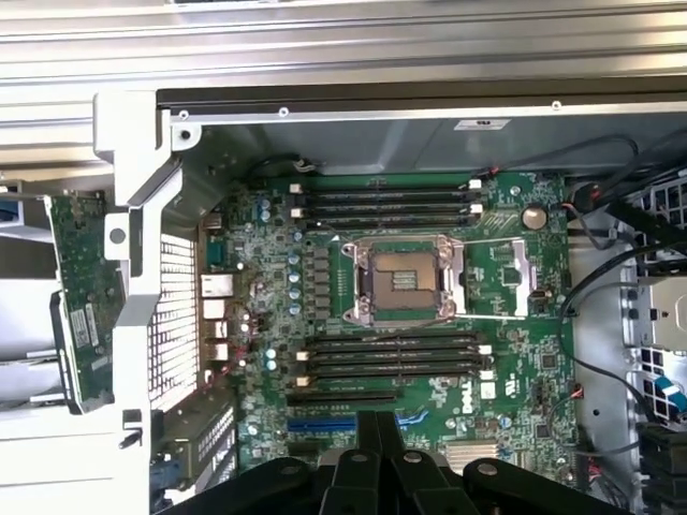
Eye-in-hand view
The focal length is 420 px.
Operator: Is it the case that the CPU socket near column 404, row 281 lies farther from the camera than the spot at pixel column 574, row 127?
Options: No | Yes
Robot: Yes
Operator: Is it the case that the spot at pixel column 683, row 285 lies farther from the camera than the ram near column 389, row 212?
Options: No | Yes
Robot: No
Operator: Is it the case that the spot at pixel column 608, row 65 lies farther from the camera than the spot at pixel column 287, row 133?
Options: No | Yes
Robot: Yes
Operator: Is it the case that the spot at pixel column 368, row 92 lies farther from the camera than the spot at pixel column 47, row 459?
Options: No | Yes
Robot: No
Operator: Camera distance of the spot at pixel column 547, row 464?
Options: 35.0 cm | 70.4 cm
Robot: 35.0 cm
